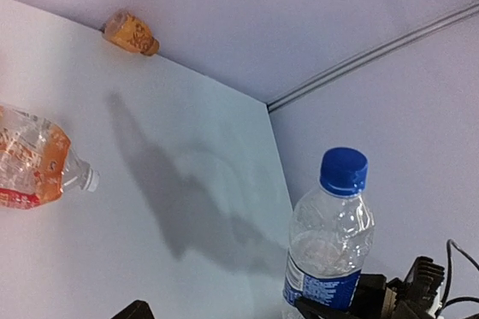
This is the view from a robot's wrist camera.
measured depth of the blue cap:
0.17 meters.
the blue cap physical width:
0.03 meters.
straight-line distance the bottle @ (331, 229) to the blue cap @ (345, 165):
0.05 meters.
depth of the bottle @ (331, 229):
0.19 meters.
